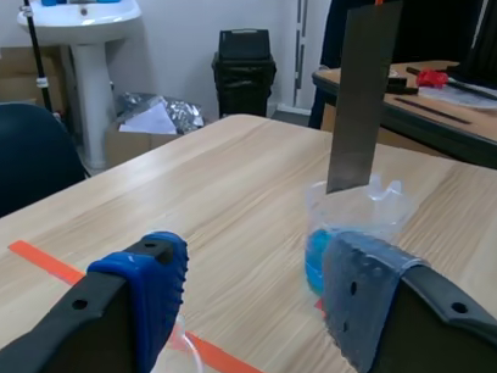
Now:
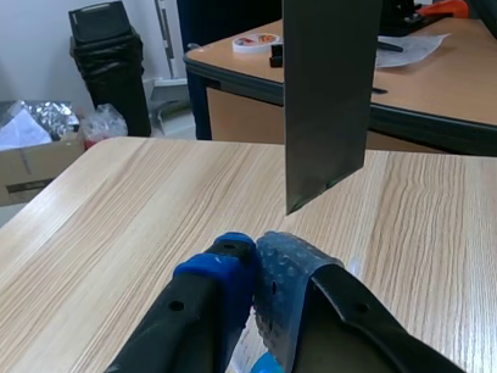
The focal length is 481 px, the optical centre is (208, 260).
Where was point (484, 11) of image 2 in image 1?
out of view
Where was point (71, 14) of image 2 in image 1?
[222, 33]
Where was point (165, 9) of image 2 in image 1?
[304, 44]
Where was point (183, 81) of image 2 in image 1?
[302, 110]
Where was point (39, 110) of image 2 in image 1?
[173, 106]
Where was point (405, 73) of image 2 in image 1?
[492, 115]
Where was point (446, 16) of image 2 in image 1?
out of view
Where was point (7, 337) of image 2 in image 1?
[151, 203]
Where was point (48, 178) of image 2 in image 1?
hidden
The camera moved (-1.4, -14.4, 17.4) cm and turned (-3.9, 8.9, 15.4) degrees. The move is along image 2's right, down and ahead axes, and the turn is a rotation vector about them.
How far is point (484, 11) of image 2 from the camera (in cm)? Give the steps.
Match in image 1: out of view, so can't triangulate
Estimated depth ≈ 79.5 cm
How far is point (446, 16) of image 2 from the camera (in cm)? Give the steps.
Match in image 1: out of view, so can't triangulate
Estimated depth ≈ 89.3 cm
